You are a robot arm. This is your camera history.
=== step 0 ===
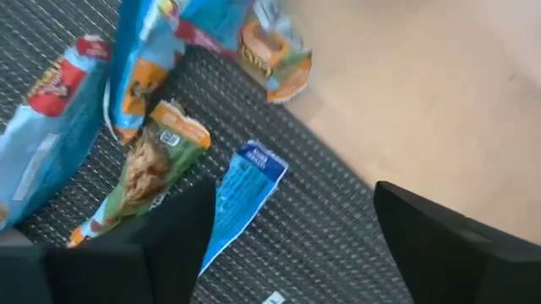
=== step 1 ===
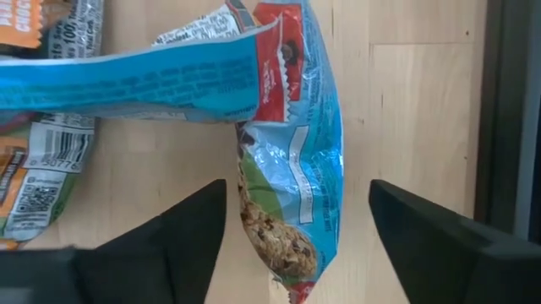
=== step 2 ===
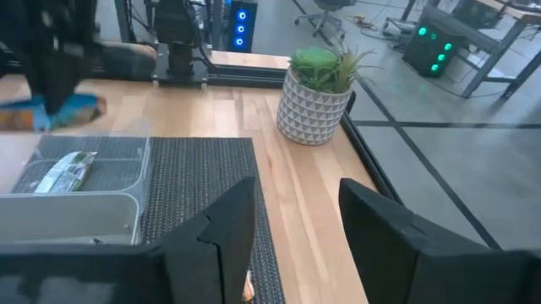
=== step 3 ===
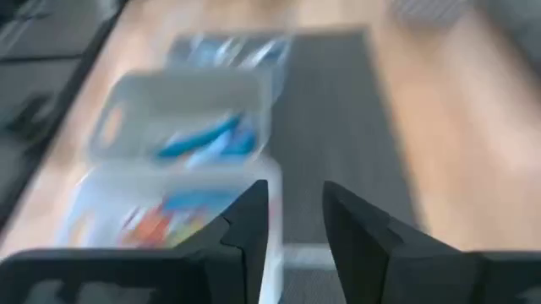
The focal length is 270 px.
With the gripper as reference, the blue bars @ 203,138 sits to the left.
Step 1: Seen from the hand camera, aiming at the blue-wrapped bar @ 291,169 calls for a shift up.
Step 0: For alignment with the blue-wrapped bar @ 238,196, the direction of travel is left.
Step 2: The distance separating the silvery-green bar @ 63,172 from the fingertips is 0.404 m.
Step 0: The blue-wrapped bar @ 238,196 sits 0.155 m from the camera.
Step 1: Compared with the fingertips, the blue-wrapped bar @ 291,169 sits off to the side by 0.004 m left.
